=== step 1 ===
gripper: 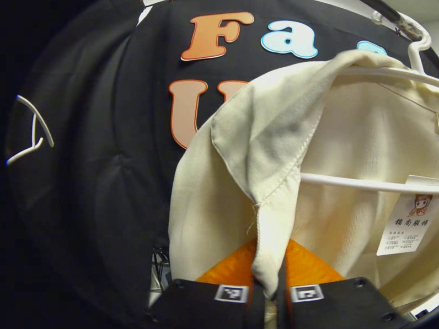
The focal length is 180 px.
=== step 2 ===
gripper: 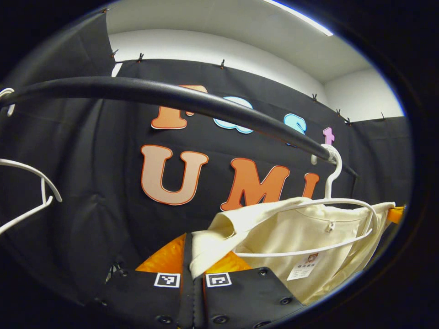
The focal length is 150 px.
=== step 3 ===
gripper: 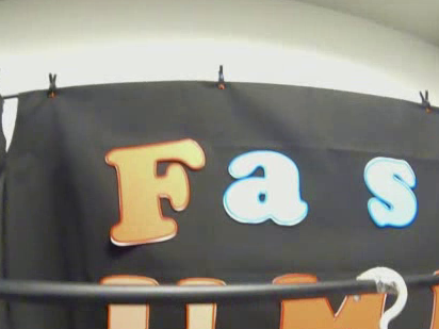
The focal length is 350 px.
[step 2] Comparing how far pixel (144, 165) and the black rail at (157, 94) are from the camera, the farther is pixel (144, 165).
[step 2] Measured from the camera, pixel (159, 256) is 88 millimetres away.
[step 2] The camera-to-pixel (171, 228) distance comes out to 699 millimetres.
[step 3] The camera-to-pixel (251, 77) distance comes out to 1302 millimetres.
